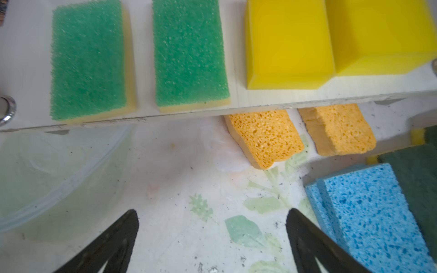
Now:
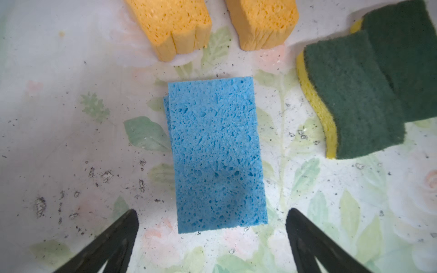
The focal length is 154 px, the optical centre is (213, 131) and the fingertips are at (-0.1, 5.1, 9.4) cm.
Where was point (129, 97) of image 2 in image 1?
[228, 197]
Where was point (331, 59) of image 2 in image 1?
[406, 168]
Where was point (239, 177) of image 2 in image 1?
out of view
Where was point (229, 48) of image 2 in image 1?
[307, 153]
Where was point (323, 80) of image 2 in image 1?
[401, 188]
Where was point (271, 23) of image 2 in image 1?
[353, 147]
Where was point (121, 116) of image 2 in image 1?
[222, 215]
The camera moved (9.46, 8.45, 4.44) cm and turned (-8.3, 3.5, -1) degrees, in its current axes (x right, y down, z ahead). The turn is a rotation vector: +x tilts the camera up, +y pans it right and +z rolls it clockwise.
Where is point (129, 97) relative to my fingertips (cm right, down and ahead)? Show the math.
Same point in image 1: (228, 197)
Lens distortion: small
With the camera's turn undone = (228, 197) rotated by (8.3, -3.5, 1) degrees = (217, 172)
Disparity in x = 217 − 129 = 88 px
Pixels from centre = 217 − 213 = 4 px
Depth = (focal length × move right − pixels from centre × move ahead) ÷ disparity = (154 × 9.46 − 4 × 4.44) ÷ 88 = (1456.84 − 17.76) ÷ 88 = 1439.08 ÷ 88 = 16.4 cm
Right of the camera ≈ -9.0 cm
Down from the camera ≈ -3.4 cm
From the fingertips = (right, down, depth) − fingertips = (-9.0, -3.4, 16.4) − (-0.1, 5.1, 9.4) = (-8.9, -8.5, 7.0) cm
Between the fingers? no
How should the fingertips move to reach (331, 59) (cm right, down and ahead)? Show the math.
Same point in image 1: (406, 168)
Lens distortion: small
With the camera's turn undone = (406, 168) rotated by (8.3, -3.5, 1) degrees = (379, 146)
Disparity in y = 146 − 59 = 87 px
Pixels from centre = 146 − 131 = 15 px
Depth = (focal length × move down − pixels from centre × move ahead) ÷ disparity = (154 × 8.45 − 15 × 4.44) ÷ 87 = (1301.3 − 66.6) ÷ 87 = 1234.7 ÷ 87 = 14.2 cm
Right of the camera ≈ 11.0 cm
Down from the camera ≈ -6.2 cm
From the fingertips = (right, down, depth) − fingertips = (11.0, -6.2, 14.2) − (-0.1, 5.1, 9.4) = (11.1, -11.3, 4.8) cm
Between the fingers? no
